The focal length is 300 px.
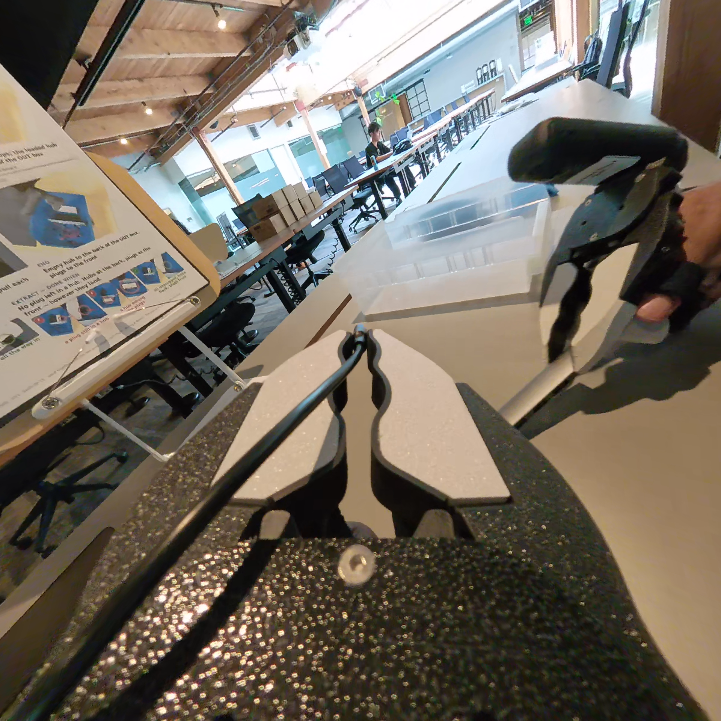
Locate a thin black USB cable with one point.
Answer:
(275, 433)

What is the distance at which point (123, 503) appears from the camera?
403 millimetres

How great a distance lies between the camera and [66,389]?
31.2 cm

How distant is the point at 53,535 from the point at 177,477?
2.706 m

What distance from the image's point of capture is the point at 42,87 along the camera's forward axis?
2434mm

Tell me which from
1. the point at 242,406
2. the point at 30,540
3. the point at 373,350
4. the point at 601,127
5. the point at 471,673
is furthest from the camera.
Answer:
the point at 30,540

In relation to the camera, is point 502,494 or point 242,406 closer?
point 502,494

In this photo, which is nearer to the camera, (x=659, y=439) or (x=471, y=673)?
(x=471, y=673)

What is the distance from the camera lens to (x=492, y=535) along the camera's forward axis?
0.056m

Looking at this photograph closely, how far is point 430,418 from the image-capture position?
8.2 cm

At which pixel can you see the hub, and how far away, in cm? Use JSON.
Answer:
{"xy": [534, 390], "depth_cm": 23.4}

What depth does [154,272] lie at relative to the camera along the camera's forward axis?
40.9cm

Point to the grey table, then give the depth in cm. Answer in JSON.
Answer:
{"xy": [624, 487], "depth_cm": 18.9}

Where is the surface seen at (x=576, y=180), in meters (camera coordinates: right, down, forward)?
(0.166, -0.138, 0.233)

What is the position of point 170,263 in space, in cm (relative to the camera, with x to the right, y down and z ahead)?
(-26.7, -13.6, 42.5)

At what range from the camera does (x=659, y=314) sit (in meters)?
0.195

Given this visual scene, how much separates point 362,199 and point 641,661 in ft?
17.530

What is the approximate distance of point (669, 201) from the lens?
0.190 meters

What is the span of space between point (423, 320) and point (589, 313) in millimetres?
239

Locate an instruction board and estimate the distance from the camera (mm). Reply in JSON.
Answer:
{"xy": [78, 253], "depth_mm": 358}

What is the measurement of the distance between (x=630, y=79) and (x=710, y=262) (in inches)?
168.75
